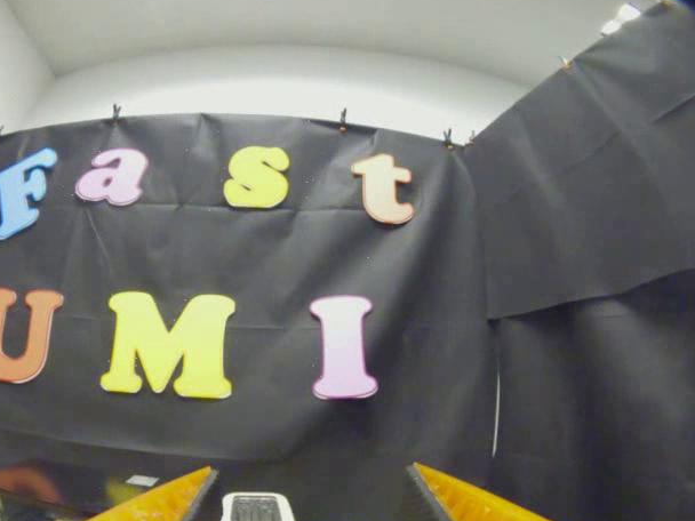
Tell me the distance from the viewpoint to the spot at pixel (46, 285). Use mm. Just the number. 774
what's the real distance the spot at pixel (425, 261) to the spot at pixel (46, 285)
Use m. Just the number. 1.108
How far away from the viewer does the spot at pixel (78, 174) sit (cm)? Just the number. 92.8
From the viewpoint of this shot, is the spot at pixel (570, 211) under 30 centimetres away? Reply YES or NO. NO
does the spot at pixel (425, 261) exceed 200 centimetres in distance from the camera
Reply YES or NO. NO
